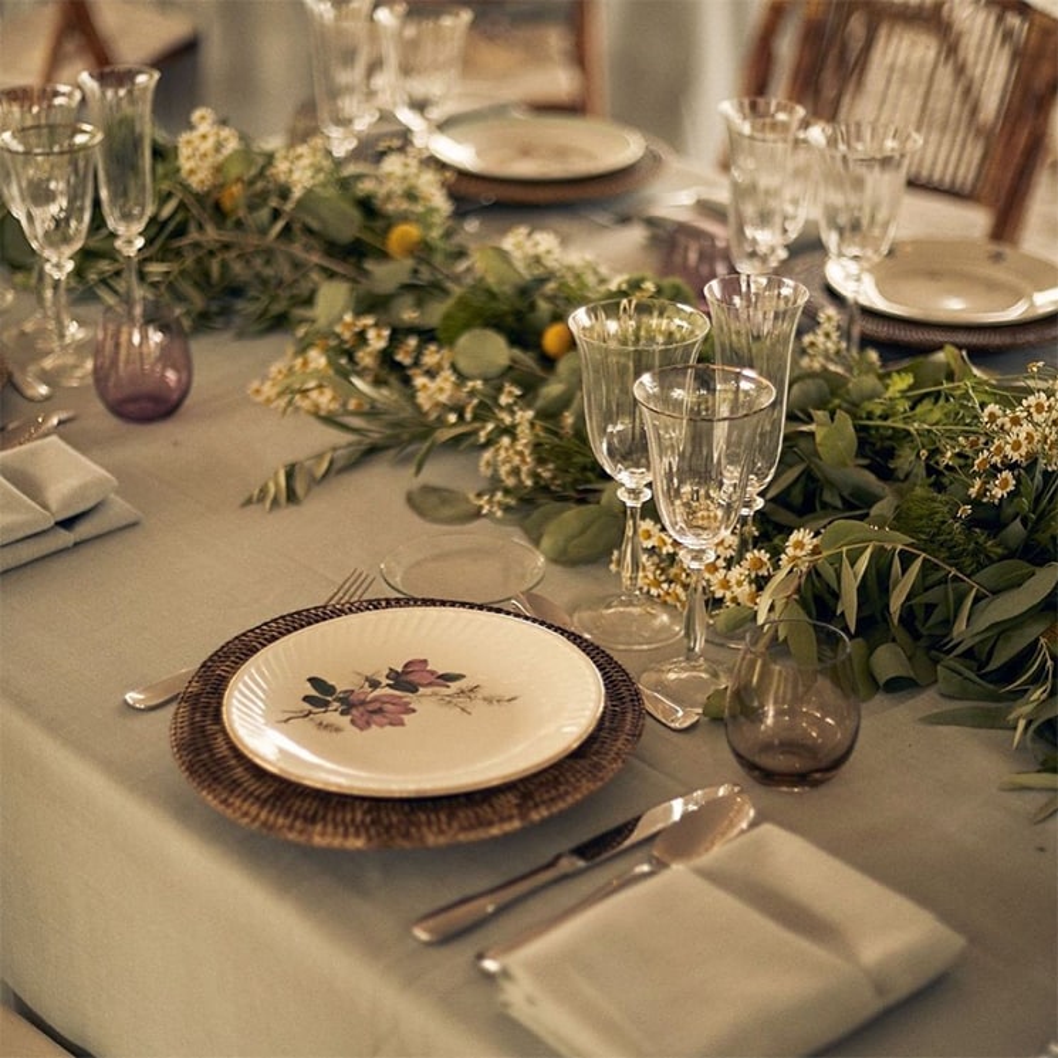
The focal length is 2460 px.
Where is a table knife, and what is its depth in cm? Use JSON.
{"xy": [563, 865], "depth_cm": 153.5}
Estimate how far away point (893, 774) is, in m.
1.650
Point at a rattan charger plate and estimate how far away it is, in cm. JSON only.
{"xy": [378, 813], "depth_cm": 154.3}
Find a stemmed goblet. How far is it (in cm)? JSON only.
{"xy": [764, 352], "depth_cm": 180.8}
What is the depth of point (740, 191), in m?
2.344
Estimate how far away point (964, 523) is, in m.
1.791
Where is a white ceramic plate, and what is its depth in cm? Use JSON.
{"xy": [413, 702], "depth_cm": 167.3}
